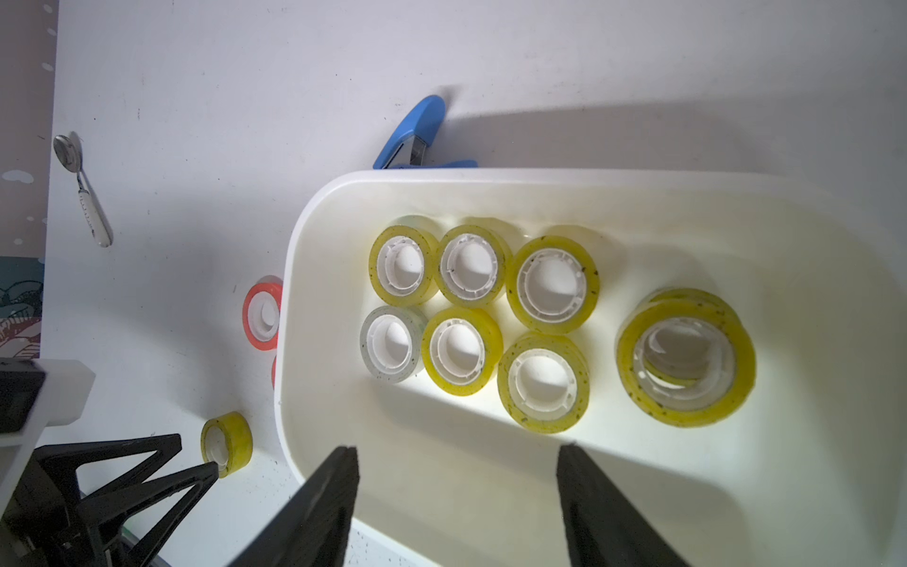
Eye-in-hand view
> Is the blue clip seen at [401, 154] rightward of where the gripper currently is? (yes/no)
no
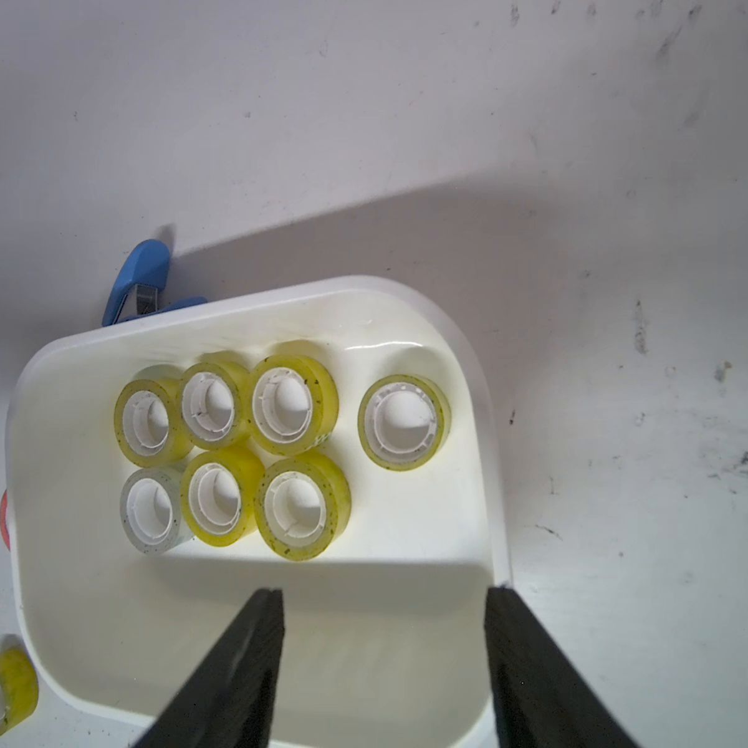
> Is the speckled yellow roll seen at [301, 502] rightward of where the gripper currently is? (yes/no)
no
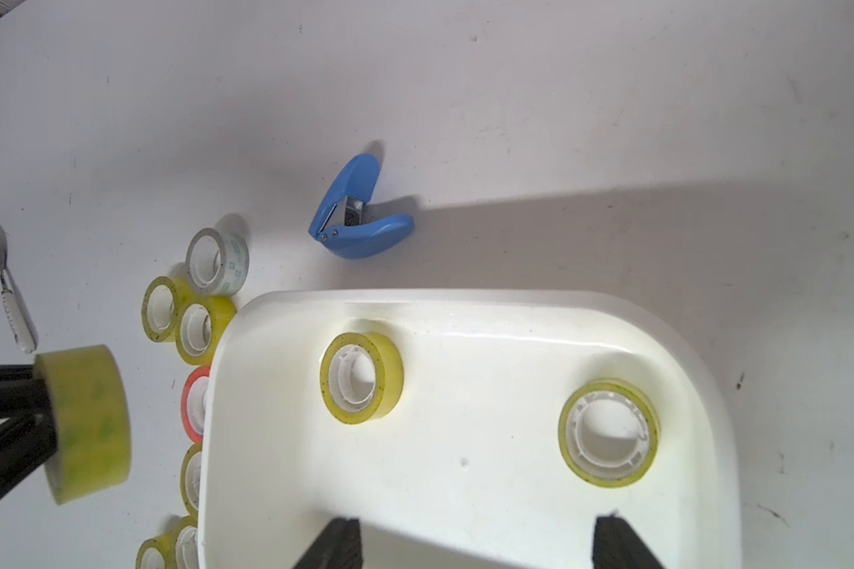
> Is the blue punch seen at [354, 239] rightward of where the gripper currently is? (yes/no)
no
